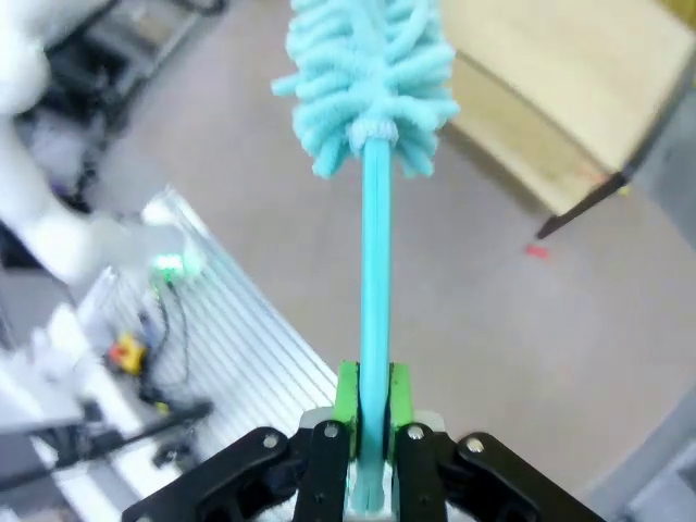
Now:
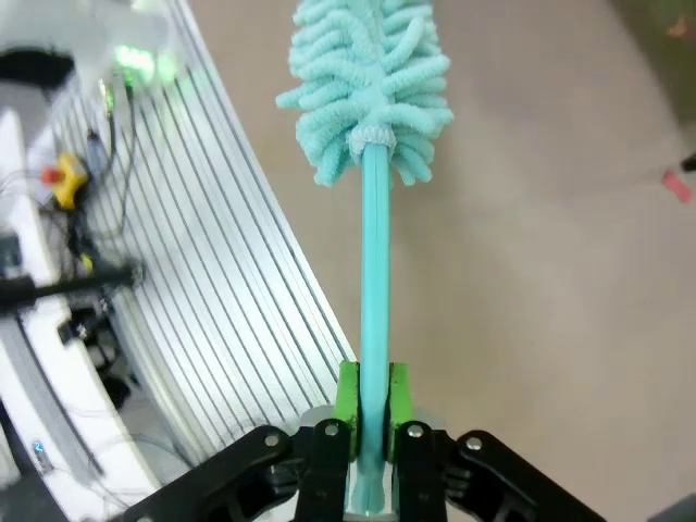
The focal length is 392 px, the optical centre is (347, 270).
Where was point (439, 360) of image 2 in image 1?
[420, 404]
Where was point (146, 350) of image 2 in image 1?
hidden
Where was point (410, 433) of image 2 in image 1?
on the gripper
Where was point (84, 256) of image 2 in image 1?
[158, 403]
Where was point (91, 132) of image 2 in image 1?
[141, 315]
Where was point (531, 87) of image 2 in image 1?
[424, 233]
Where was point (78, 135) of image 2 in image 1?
[130, 319]
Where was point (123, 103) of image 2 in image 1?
[167, 293]
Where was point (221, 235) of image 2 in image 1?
[265, 368]
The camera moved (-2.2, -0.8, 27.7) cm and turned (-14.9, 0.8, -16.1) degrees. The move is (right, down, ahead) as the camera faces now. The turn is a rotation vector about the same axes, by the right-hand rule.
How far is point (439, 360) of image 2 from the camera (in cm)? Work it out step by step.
In image 1: (420, 404)
Lens distortion: too large to triangulate
Estimated depth ≈ 37.2 cm
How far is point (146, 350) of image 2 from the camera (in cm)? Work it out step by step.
In image 1: hidden, so can't triangulate
Estimated depth ≈ 66.6 cm
